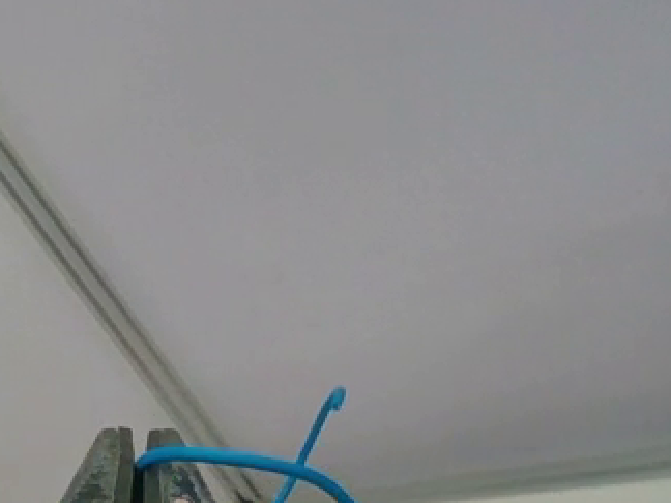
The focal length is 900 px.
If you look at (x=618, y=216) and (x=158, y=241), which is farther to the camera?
(x=158, y=241)

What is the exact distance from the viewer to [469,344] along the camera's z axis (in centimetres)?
96.3

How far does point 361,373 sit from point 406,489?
162 millimetres

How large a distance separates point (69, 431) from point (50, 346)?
97 mm

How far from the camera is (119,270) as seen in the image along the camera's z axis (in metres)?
1.018

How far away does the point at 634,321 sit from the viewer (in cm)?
90.6

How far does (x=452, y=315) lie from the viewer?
37.30 inches

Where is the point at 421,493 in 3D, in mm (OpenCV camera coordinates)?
(96, 282, 1056)

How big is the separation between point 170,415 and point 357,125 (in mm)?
460

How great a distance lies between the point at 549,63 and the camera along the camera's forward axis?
0.790 metres

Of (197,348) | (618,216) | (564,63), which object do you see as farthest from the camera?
(197,348)

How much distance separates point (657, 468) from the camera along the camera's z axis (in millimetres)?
943

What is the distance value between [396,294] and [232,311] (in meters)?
0.189

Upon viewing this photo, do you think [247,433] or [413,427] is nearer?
[413,427]

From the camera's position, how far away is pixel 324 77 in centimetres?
83.7

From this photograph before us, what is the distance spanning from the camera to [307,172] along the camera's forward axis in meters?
0.892

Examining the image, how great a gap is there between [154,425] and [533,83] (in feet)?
1.913

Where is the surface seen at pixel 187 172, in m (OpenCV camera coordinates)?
(-0.154, -0.081, 0.923)

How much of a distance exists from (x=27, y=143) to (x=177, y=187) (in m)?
0.175

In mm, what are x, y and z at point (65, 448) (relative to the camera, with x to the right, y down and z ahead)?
(-293, 214, 928)

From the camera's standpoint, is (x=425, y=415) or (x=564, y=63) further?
(x=425, y=415)

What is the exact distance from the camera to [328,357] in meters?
1.016

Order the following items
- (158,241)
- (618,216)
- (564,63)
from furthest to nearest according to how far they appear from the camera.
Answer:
(158,241) → (618,216) → (564,63)
